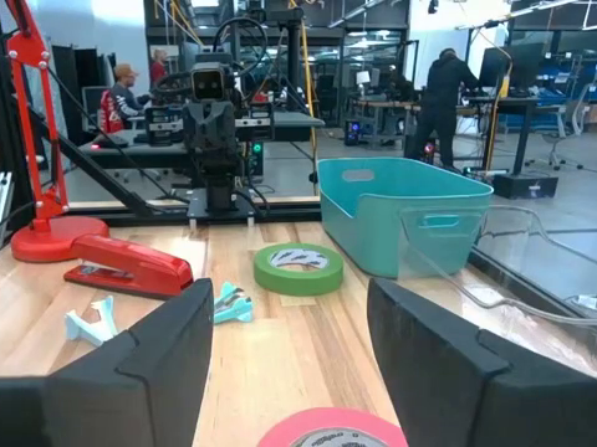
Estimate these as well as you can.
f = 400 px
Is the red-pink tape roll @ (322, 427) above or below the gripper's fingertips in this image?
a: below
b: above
a: below
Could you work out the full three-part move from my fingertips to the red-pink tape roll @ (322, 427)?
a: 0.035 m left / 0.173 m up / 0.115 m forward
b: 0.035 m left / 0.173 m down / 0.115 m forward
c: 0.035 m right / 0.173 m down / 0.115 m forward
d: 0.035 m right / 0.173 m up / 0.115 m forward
c: 0.035 m right / 0.173 m down / 0.115 m forward
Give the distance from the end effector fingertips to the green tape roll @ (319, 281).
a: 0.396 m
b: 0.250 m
a: 0.396 m
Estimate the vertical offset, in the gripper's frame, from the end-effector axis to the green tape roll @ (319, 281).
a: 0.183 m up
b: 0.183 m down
b: 0.183 m down
